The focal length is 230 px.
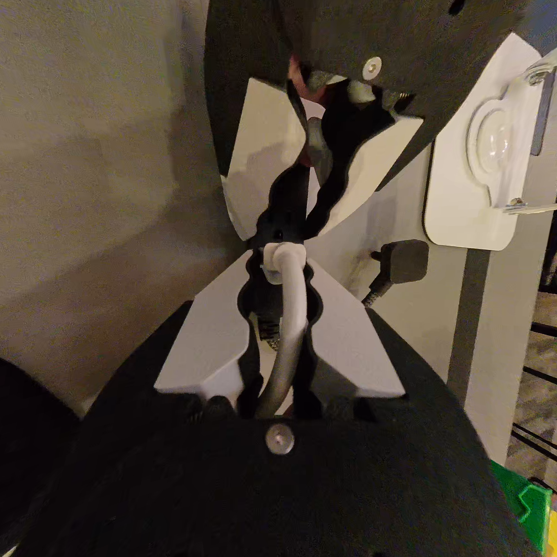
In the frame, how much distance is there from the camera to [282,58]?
7.2 cm

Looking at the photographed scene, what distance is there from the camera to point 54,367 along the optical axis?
0.145m

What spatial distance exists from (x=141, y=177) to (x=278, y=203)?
0.089 meters

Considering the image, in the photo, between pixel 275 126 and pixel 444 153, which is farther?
pixel 444 153

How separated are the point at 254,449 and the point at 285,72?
105 millimetres

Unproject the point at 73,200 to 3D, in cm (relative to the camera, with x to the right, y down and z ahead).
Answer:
(-12.1, -4.6, 13.8)

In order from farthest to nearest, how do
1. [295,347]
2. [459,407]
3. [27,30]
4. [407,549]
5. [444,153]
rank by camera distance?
[444,153] > [27,30] > [295,347] > [459,407] > [407,549]

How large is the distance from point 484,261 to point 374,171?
11.03 inches

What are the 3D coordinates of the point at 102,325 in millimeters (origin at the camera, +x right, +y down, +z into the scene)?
(-114, 31, 152)

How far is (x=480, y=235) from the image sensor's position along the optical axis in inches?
10.93

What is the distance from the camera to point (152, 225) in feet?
0.508

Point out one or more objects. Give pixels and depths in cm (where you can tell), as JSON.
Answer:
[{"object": "strip", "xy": [277, 223], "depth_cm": 15.6}, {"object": "white plug", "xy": [283, 253], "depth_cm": 10.6}, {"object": "white cord", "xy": [294, 316]}, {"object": "clear dome", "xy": [482, 150]}]

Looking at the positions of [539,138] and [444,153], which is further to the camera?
[539,138]

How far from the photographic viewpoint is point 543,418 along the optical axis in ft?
9.970

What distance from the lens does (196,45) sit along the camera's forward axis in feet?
0.490

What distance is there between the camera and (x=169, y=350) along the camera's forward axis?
7.3cm

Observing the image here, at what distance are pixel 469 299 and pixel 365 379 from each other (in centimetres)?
31.5

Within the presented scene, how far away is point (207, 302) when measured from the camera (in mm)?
93
